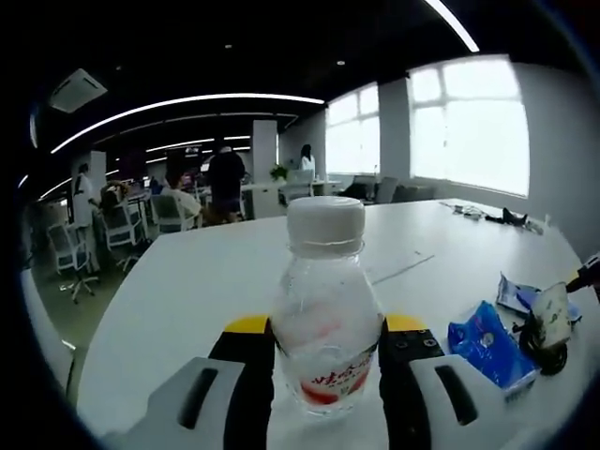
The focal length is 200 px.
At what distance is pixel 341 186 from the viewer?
11.589 ft

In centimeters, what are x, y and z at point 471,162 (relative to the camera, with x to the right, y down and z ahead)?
(182.6, -83.3, 178.8)

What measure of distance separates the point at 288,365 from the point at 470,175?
2.65 metres

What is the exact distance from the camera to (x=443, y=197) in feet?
7.21

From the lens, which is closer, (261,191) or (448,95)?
(448,95)

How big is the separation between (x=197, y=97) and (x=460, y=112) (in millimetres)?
4195

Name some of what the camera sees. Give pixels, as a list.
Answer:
- clear bottle [325, 314]

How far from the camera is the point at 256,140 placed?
4.87 m

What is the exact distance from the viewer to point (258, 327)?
8.9cm

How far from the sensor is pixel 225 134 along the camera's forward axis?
4.91 metres

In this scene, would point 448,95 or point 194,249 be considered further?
point 448,95

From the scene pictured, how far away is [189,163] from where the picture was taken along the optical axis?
2391 millimetres

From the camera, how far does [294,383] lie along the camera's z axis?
92 millimetres

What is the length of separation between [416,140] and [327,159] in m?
2.33

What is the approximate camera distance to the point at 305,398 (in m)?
0.09

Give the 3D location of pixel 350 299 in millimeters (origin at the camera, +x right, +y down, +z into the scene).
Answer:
(13, 29, 80)

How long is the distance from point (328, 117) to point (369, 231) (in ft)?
14.35

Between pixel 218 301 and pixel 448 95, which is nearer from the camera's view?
pixel 218 301
